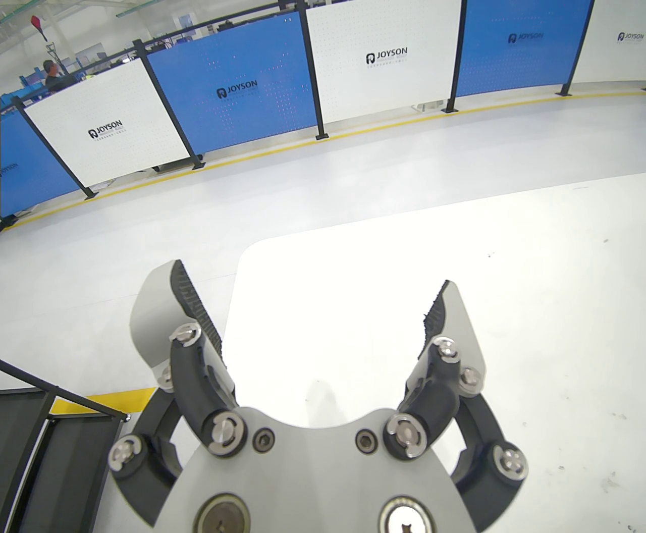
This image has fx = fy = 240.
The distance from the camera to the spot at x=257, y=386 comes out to 0.3 metres.
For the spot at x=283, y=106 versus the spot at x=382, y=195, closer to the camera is the spot at x=382, y=195.
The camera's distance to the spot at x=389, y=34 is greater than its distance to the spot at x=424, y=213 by 1.6 metres.
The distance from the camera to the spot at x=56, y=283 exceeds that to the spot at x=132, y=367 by 0.6 metres.
